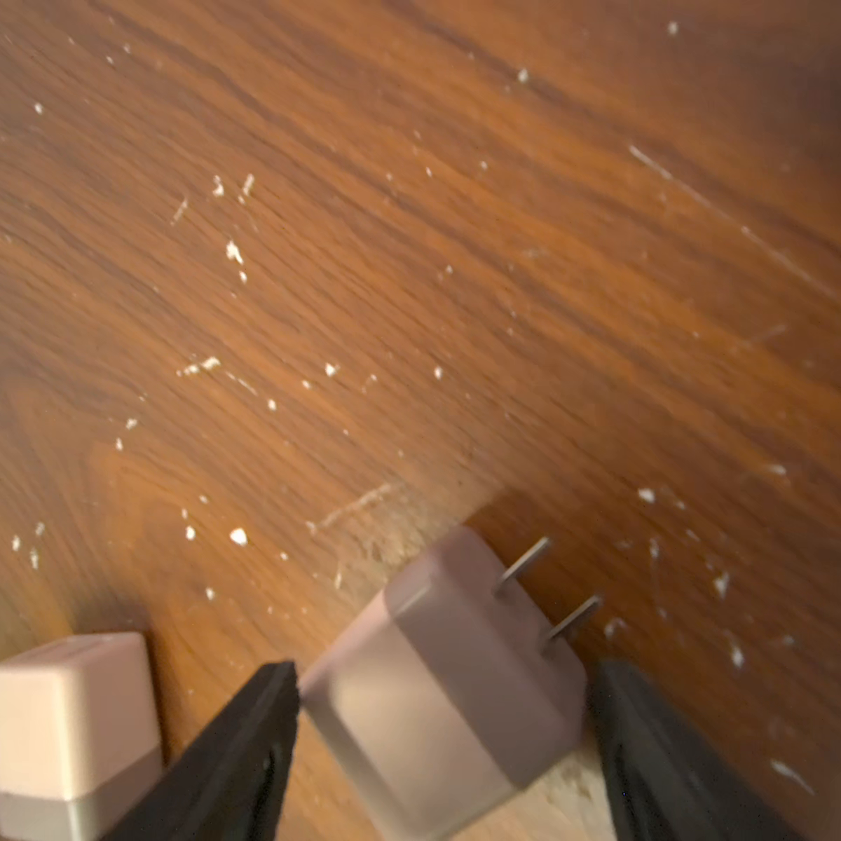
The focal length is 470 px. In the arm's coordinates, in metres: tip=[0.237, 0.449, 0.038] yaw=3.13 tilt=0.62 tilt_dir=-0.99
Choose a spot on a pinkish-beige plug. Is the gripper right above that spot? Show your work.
Pinkish-beige plug: pixel (451, 692)
Where the gripper would land: (443, 695)
Gap right in the image ≈ 0.006 m
Gap up in the image ≈ 0.007 m
Image right, in the arm's axes = (cos(yaw), sin(yaw)) = (cos(3.13), sin(3.13)) = (-1.000, 0.012)
Image up, in the arm's axes = (-sin(yaw), cos(yaw)) = (-0.012, -1.000)
Move = gap right × image right + gap up × image up = 0.006 × (-1.000, 0.012) + 0.007 × (-0.012, -1.000) = (-0.006, -0.007) m
Goal = tip + move = (0.237, 0.449) + (-0.006, -0.007) = (0.231, 0.442) m
Length of the move = √((-0.006)² + (-0.007)²) = 0.009 m
Lined up (within 0.02 m)? 0.009 < 0.02, so yes
